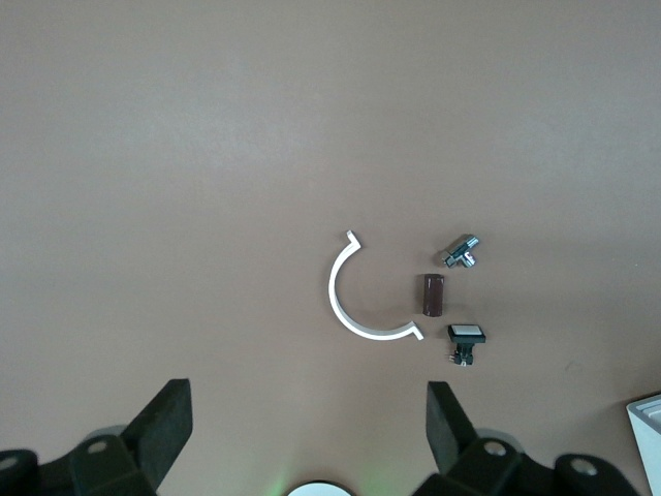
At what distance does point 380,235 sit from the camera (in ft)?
2.01

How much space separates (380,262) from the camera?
24.46 inches

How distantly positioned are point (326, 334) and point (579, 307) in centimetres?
39.8

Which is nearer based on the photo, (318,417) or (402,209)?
(402,209)

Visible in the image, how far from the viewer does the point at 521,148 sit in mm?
579

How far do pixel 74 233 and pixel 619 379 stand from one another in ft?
2.97

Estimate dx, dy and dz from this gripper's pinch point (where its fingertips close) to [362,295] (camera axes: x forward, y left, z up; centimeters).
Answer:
(46.8, -5.5, -0.5)

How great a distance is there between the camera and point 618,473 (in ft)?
0.31

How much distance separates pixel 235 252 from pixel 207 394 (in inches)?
9.99

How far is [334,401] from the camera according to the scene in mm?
669

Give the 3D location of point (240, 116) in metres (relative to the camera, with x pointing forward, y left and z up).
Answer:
(0.592, 0.139, 0.202)

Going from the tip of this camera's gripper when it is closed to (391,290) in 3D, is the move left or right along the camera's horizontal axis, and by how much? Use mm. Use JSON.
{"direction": "right", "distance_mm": 101}

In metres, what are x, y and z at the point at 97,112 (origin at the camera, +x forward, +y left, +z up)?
(0.602, 0.359, 0.213)

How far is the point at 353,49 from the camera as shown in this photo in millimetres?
567

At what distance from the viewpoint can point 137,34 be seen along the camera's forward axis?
579 mm

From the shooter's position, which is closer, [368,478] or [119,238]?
[119,238]

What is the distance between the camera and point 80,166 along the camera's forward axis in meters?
0.62

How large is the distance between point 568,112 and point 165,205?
0.61 metres

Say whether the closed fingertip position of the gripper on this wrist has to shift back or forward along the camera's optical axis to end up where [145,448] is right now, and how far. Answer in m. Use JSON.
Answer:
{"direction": "back", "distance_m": 0.049}

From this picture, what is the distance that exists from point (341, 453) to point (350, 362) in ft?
0.56

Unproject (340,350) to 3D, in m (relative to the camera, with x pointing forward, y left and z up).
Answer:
(0.651, -0.011, -0.160)

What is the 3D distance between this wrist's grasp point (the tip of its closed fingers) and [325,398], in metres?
0.54

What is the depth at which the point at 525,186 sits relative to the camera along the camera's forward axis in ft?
1.93

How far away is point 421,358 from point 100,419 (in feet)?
1.87
